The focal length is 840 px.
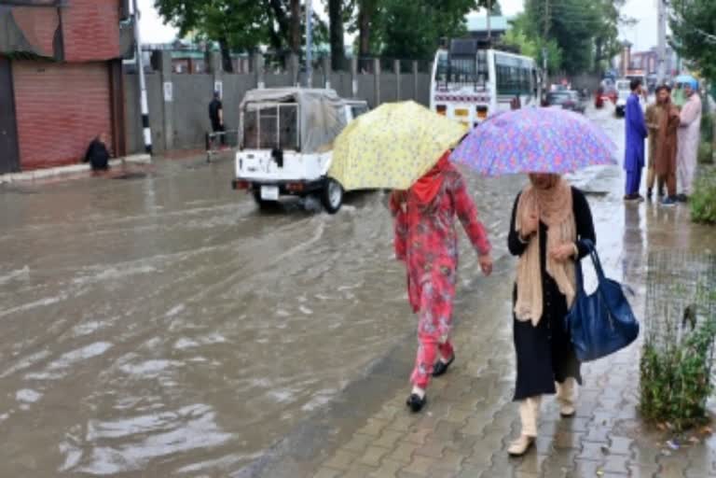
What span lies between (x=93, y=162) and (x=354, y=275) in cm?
1353

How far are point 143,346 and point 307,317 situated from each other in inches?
61.0

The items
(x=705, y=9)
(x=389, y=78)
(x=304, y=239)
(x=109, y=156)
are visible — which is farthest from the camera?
(x=389, y=78)

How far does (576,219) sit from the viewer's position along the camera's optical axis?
4.43 meters

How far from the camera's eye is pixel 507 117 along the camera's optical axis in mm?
4465

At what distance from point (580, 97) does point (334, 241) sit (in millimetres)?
54367

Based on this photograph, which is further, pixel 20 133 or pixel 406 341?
pixel 20 133

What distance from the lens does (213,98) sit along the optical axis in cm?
2733

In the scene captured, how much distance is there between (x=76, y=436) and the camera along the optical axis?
17.3ft

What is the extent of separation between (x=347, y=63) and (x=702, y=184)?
29707mm

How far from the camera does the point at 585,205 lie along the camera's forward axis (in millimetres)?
4430

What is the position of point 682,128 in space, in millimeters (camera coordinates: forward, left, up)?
(12648, -4901, 1667)

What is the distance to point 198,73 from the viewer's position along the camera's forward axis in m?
27.8

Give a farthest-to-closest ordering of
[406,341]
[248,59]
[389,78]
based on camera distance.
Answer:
[389,78] → [248,59] → [406,341]

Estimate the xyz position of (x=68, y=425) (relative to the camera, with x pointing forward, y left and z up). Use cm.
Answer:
(544, 188, -121)

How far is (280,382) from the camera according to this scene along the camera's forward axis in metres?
6.18

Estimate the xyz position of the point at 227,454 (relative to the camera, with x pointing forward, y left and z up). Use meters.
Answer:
(5.01, 0.78, -1.28)

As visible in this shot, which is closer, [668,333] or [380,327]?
[668,333]

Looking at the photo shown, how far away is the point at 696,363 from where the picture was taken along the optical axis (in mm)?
4559

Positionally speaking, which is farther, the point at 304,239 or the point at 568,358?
the point at 304,239

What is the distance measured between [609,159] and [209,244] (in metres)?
7.94

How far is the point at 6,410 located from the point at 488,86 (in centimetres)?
2573

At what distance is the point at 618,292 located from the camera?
4.41 metres
